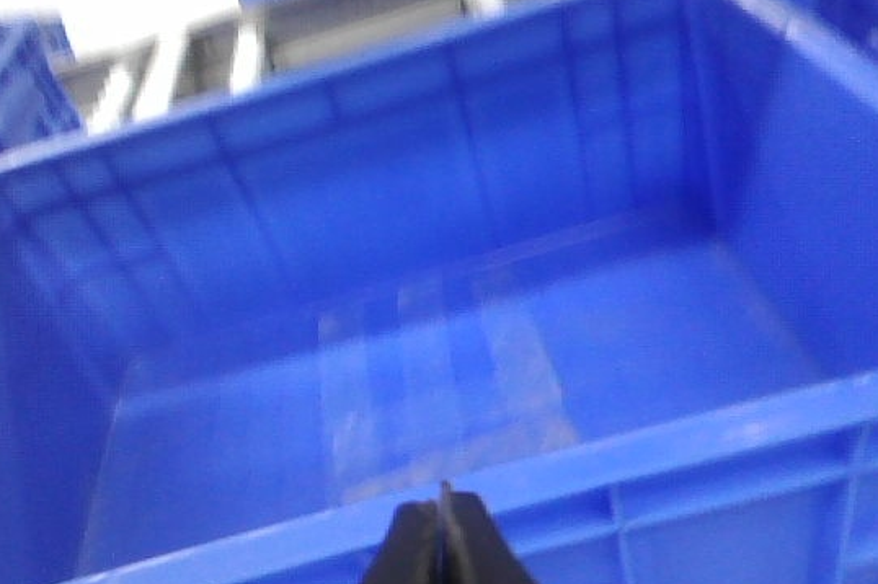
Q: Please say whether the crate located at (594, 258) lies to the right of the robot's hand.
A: yes
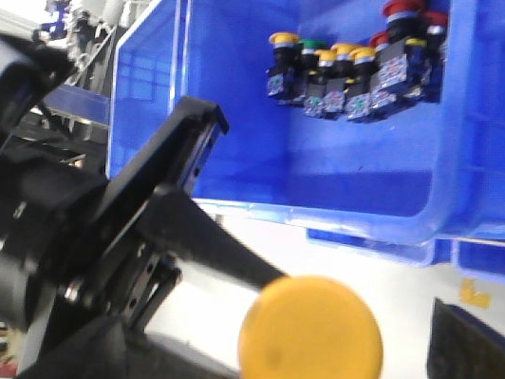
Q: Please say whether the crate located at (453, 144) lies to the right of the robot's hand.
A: yes
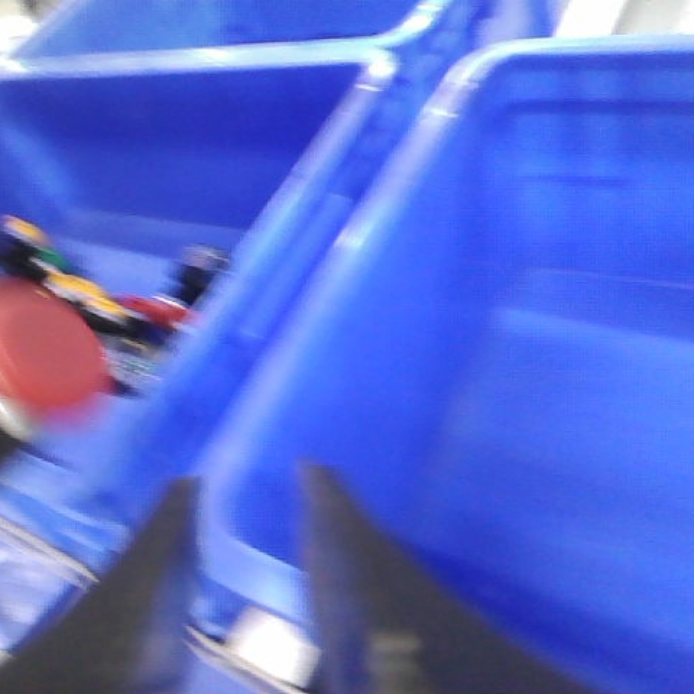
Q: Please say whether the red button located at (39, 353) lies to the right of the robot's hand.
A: no
